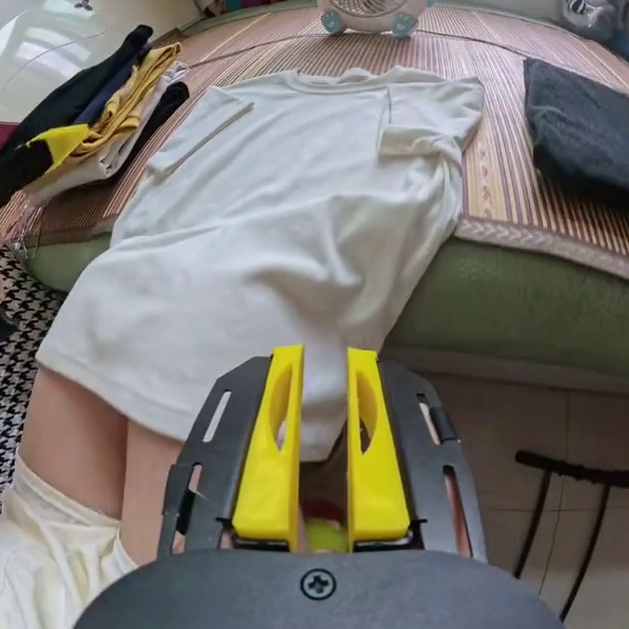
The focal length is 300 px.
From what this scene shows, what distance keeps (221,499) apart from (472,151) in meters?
0.412

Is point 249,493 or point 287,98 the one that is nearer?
point 249,493

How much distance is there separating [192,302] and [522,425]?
2.458 feet

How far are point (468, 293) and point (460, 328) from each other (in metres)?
0.042

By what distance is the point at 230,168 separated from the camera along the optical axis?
0.376 metres

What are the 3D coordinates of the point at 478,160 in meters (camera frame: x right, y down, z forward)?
(0.190, -0.190, 0.297)

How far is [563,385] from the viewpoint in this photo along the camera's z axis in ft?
1.833

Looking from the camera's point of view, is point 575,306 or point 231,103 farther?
point 231,103

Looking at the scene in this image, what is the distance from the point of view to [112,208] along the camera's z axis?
1.360 feet

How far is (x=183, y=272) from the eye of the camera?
0.244 m

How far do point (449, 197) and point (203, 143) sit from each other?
37.3 centimetres

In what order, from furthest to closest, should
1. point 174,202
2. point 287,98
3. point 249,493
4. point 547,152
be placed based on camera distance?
point 287,98 > point 174,202 > point 547,152 > point 249,493

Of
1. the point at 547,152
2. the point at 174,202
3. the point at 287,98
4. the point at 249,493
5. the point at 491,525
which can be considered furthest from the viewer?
the point at 491,525

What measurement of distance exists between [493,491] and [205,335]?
27.97 inches

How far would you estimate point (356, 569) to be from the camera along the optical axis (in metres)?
0.040

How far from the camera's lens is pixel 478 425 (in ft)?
1.983

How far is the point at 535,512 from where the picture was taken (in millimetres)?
474

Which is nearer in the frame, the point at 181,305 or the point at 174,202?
the point at 181,305

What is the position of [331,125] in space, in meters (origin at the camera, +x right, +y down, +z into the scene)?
(0.020, -0.262, 0.369)

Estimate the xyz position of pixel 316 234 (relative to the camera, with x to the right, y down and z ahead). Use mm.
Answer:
(2, -75, 273)

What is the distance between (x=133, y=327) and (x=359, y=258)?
0.694ft

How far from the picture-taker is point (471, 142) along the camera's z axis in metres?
0.315

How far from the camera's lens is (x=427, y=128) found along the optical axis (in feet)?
0.998
